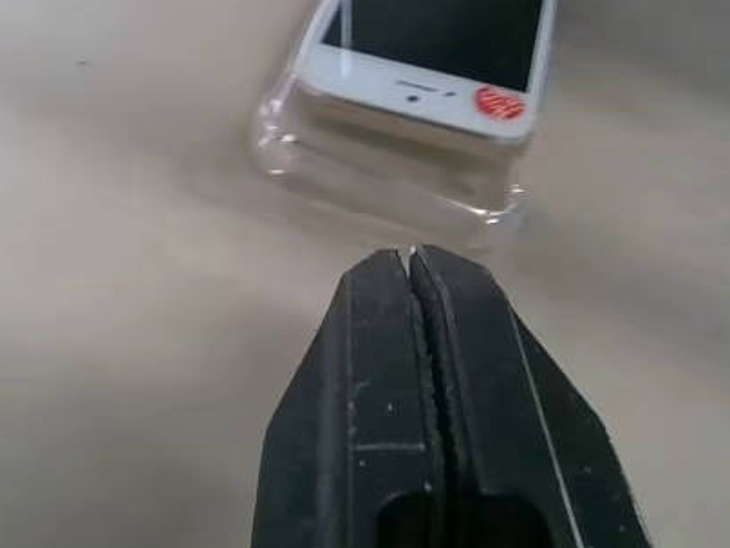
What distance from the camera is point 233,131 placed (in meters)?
0.152

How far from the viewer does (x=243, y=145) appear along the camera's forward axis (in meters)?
0.150

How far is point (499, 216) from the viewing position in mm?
148

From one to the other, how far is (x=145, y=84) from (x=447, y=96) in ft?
0.218

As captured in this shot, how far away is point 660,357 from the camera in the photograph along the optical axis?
13.2cm

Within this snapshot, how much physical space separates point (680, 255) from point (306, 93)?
84 mm

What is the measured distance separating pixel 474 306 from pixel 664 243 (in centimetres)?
9.1

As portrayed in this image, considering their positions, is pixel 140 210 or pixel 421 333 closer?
pixel 421 333

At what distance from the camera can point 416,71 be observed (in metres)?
0.150

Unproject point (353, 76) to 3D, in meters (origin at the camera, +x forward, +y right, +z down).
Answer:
(0.147, -0.002, -0.041)

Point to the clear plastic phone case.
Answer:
(391, 178)

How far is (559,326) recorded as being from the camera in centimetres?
13.2

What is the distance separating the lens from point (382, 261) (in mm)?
84

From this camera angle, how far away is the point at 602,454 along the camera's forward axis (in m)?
0.061

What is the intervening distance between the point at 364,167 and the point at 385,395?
0.090 m

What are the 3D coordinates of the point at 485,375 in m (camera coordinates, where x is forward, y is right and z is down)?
(0.066, 0.011, 0.009)

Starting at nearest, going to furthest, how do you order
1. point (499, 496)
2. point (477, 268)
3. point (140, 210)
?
1. point (499, 496)
2. point (477, 268)
3. point (140, 210)

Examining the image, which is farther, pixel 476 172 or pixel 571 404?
pixel 476 172
